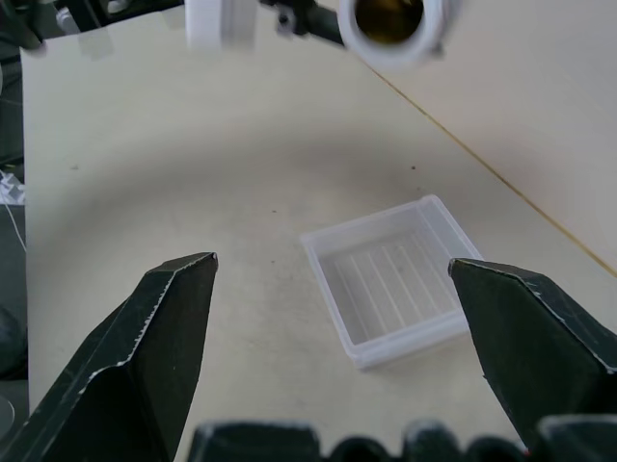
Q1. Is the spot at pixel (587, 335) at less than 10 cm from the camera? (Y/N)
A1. Y

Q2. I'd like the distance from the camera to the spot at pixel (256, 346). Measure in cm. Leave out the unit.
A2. 25.7

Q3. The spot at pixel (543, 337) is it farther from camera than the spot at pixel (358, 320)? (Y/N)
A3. N

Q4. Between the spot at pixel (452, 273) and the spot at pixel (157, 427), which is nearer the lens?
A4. spot at pixel (157, 427)

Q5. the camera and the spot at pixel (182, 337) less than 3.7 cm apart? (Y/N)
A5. N

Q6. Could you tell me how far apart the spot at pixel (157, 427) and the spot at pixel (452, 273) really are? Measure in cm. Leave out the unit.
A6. 8.1

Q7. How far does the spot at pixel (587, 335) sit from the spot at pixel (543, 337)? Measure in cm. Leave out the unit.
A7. 0.7

